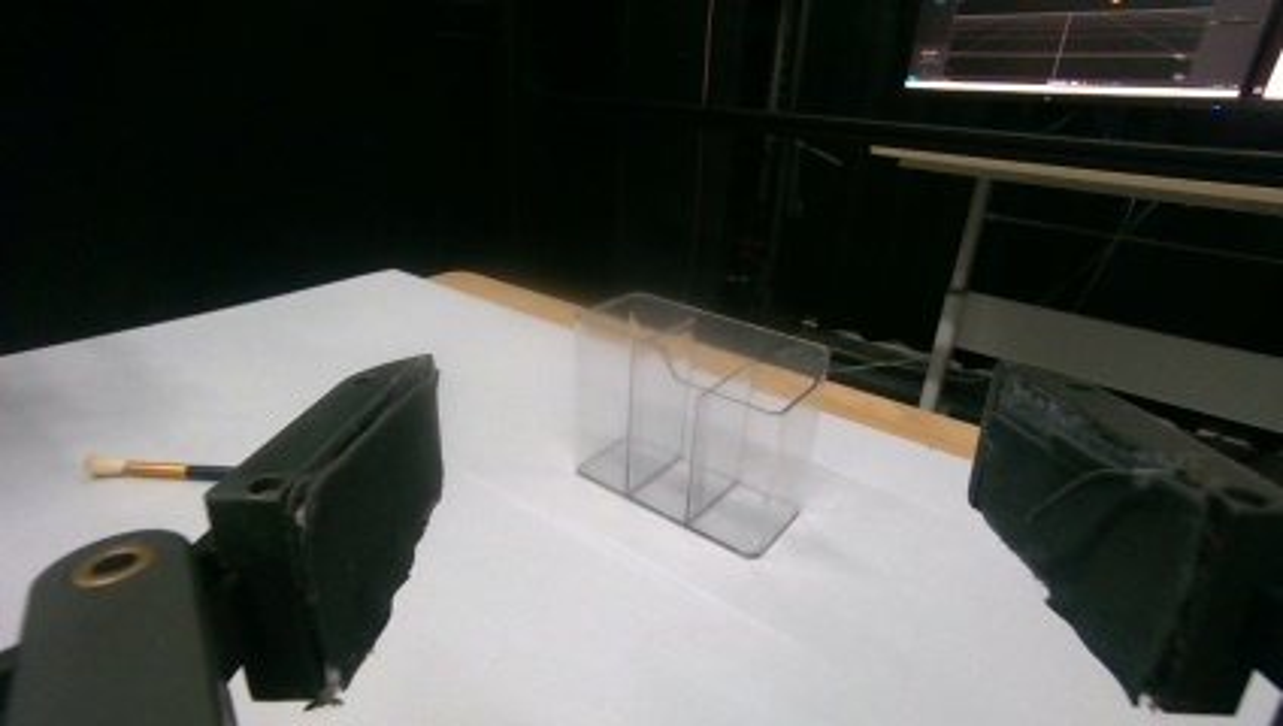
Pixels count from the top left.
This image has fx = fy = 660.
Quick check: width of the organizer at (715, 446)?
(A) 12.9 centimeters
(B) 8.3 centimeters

(A) 12.9 centimeters

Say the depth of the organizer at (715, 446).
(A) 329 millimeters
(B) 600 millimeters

(A) 329 millimeters

